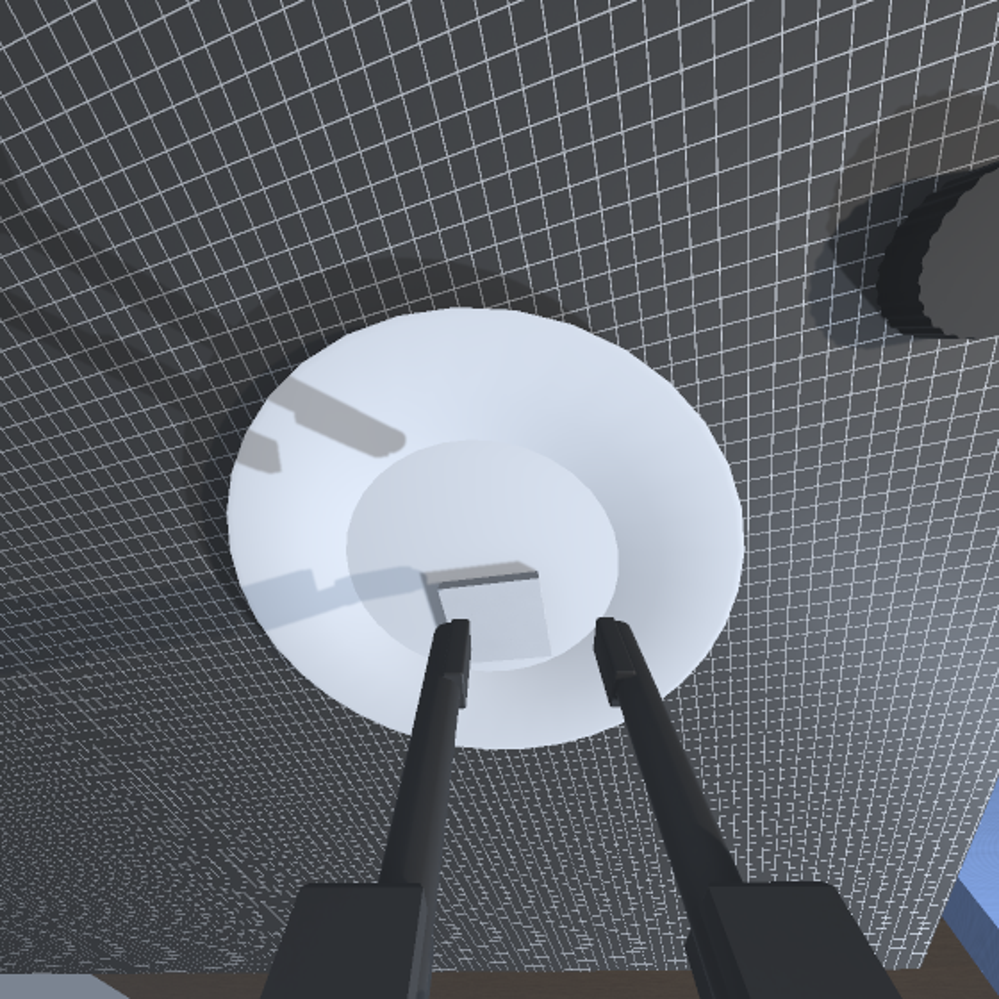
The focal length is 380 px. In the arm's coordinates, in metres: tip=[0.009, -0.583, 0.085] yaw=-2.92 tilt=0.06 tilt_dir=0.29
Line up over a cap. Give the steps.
Cap: pixel (946, 263)
Going straight down, the gripper lands at: (530, 548)
Offset right in the picture ≈ 0.137 m
Offset up in the picture ≈ 0.122 m
Picture right, in the arm's axes = (cos(yaw), sin(yaw)) = (cos(-2.92), sin(-2.92)) = (-0.976, -0.220)
Picture up, in the arm's axes = (-sin(yaw), cos(yaw)) = (0.220, -0.976)
Move = offset right * picture right + offset up * picture up = 0.137 * (-0.976, -0.220) + 0.122 * (0.220, -0.976) = (-0.107, -0.149) m
Goal = tip + move = (0.009, -0.583) + (-0.107, -0.149) = (-0.098, -0.732) m
Distance to move = sqrt((-0.107)^2 + (-0.149)^2) = 0.183 m
Lined up to begin with (within 0.02 m)? 0.183 >= 0.02, so no
